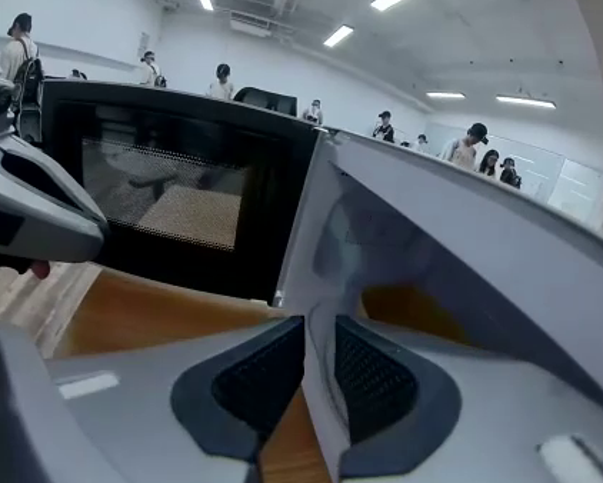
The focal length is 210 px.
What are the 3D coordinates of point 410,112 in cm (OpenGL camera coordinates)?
(315.1, 372.0, -511.3)

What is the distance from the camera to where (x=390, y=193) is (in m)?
0.11

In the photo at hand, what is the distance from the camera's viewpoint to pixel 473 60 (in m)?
2.88

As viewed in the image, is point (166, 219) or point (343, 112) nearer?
point (166, 219)

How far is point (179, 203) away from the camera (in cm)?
23.9

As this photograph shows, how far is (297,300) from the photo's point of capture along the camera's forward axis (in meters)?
0.29

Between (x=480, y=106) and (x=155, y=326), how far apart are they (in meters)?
6.72

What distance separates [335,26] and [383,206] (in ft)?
19.51

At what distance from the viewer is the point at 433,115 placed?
508.4cm

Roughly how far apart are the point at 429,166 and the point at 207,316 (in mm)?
297

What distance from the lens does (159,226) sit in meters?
0.25

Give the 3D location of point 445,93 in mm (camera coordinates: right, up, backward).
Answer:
(3570, 3645, -3950)

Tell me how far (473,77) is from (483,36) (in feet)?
5.94

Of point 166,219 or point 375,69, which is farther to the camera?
point 375,69

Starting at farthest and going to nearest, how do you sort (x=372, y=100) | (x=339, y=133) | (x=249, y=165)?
(x=372, y=100) > (x=249, y=165) > (x=339, y=133)

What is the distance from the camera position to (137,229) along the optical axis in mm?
249

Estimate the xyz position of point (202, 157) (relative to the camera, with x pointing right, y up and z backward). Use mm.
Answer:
(-107, 85, -210)

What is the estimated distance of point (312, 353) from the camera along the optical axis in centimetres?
22.8

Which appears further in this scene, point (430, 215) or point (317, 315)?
point (317, 315)

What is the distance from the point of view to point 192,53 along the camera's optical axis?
3804 millimetres

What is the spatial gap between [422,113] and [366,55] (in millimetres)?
2406

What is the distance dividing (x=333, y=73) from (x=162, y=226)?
6.07m

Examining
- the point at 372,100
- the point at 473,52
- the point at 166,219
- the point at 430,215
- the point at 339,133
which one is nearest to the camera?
the point at 430,215
